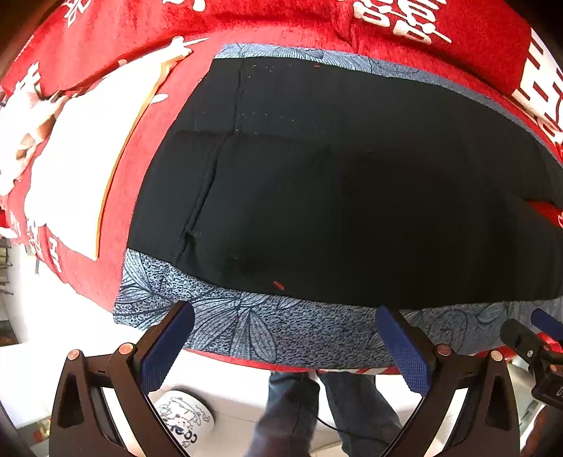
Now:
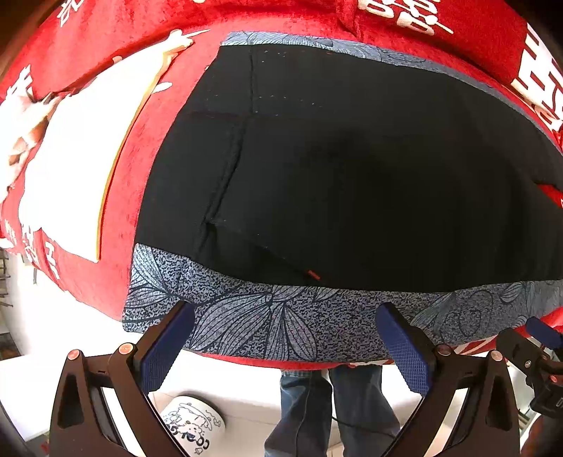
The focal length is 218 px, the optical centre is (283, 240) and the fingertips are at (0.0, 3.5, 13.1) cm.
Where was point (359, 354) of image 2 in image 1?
[317, 362]
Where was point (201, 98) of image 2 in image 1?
[191, 114]
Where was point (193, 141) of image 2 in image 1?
[179, 157]
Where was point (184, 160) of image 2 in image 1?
[171, 175]
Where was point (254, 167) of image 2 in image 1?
[229, 185]
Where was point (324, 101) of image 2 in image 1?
[306, 117]
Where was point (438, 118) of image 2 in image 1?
[426, 132]
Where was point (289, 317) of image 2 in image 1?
[253, 321]
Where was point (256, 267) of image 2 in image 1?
[228, 275]
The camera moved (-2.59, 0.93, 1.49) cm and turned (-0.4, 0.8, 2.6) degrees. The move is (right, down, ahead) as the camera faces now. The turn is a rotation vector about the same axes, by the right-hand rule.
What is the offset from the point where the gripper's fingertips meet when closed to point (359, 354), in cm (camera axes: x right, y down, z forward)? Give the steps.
In image 1: (317, 362)
Lens distortion: too large to triangulate
Depth: about 13.3 cm
Right of the camera: about 5.5 cm
Down from the camera: about 8.2 cm
From the fingertips = (right, down, depth) - fingertips = (5.5, 8.2, 13.3) - (0.0, 3.5, 13.1) = (5.5, 4.7, 0.2) cm
Between the fingers? no
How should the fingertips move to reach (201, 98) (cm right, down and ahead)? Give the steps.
In image 1: (191, 114)
Lens distortion: too large to triangulate
Depth: about 17.0 cm
Right of the camera: about -8.0 cm
Down from the camera: about -13.9 cm
From the fingertips = (right, down, depth) - fingertips = (-8.0, -13.9, 17.0) - (0.0, 3.5, 13.1) = (-8.0, -17.4, 3.9) cm
Between the fingers? no
